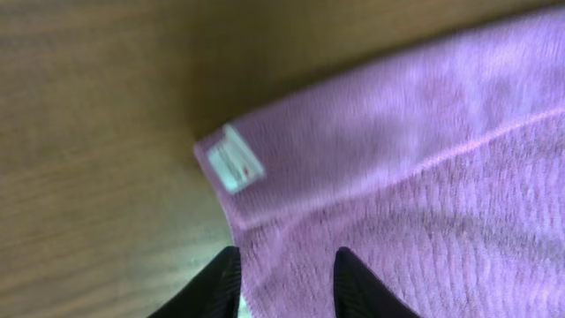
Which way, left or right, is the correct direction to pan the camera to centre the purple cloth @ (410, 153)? right
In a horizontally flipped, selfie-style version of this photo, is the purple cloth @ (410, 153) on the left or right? left
